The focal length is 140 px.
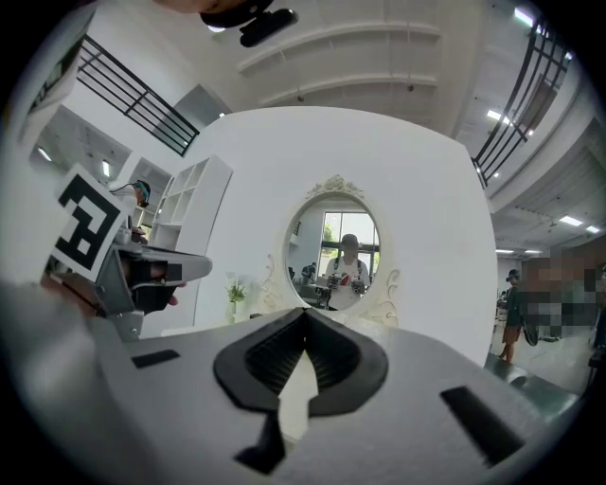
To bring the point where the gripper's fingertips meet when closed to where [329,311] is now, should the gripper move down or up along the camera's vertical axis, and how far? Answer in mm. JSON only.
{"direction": "down", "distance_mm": 262}

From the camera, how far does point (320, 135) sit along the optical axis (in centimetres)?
88.5

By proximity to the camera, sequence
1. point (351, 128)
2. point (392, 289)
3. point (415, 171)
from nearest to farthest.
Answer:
point (392, 289)
point (415, 171)
point (351, 128)

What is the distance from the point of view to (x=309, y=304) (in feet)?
2.05

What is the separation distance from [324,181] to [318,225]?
9.91 inches

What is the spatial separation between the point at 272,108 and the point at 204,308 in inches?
87.02

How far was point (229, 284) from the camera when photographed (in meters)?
0.66

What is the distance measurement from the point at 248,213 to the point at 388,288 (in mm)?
881

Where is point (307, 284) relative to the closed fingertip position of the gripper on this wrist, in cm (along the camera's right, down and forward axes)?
(1.6, 16.1, 55.2)

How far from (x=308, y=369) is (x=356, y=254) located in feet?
1.66

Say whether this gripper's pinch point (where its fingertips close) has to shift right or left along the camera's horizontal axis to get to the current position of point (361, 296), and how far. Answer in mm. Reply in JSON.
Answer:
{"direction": "right", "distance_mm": 243}

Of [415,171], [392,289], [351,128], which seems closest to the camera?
[392,289]

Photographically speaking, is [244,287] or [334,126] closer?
[244,287]

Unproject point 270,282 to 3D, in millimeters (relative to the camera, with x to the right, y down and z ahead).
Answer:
(-176, 217, 688)

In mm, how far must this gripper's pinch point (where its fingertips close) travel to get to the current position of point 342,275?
549

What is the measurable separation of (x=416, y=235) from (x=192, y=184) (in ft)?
5.33

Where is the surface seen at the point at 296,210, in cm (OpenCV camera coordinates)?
(-4.5, -15.2, 73.8)

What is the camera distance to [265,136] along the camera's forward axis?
113.8 centimetres

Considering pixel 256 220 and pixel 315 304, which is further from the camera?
pixel 256 220

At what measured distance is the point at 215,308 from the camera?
31.42 inches

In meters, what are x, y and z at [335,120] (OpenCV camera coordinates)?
(0.234, -0.921, 0.903)

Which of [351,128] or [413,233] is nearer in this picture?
[413,233]

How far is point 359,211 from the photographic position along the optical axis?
66.7 centimetres

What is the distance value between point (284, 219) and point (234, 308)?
542 mm

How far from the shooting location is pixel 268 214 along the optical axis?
0.82 metres

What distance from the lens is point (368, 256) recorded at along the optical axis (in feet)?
1.96

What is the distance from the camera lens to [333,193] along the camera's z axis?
2.298 ft
